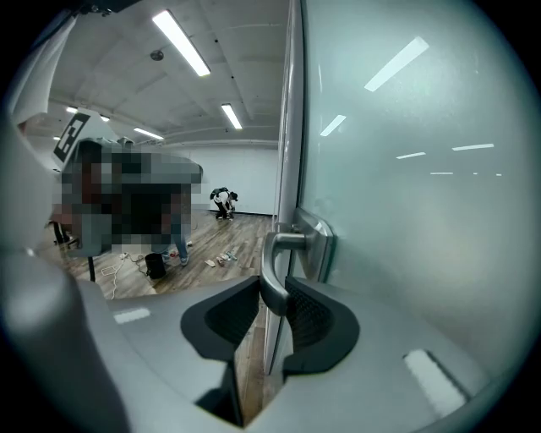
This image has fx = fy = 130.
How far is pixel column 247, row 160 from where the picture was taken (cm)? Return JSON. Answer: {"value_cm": 374.0}
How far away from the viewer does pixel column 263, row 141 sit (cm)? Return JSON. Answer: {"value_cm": 360.1}
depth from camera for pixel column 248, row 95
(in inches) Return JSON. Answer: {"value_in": 99.0}
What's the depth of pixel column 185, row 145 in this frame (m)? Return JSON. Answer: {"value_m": 3.518}
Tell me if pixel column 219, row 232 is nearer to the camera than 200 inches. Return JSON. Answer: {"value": true}
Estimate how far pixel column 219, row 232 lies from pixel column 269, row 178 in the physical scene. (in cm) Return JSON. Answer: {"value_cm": 224.0}
